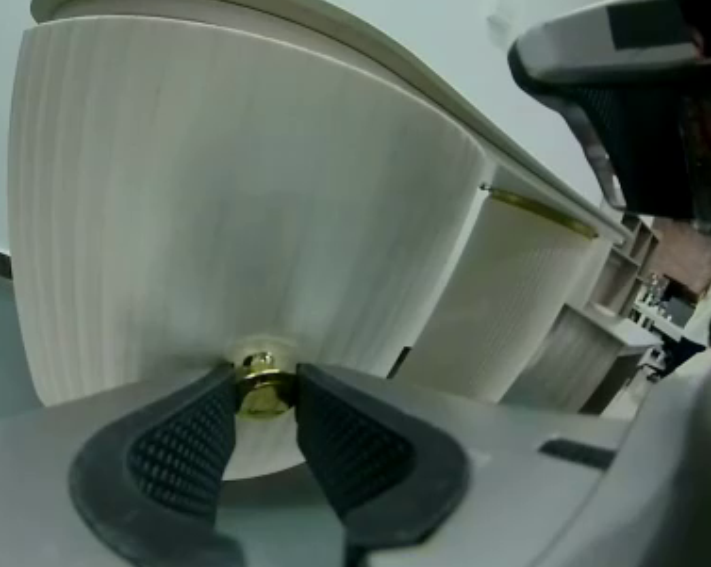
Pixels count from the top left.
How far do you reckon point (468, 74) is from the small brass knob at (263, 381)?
41.3 inches
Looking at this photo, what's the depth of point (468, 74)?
30.7 inches
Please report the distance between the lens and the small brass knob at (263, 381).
4.2 inches
